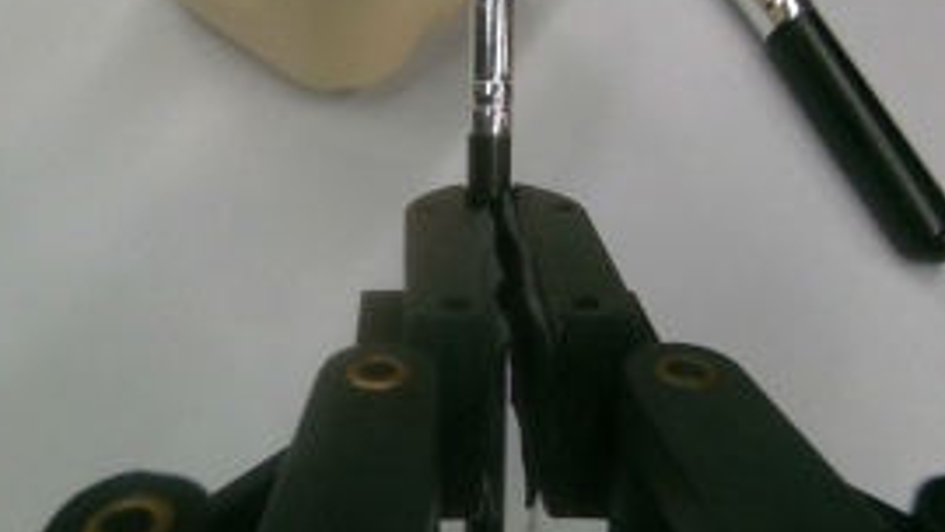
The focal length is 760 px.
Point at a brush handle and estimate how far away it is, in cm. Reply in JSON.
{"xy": [894, 180], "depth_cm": 20.4}
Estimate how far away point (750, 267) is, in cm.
20.1
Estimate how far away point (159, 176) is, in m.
0.19
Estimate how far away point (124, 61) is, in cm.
20.3
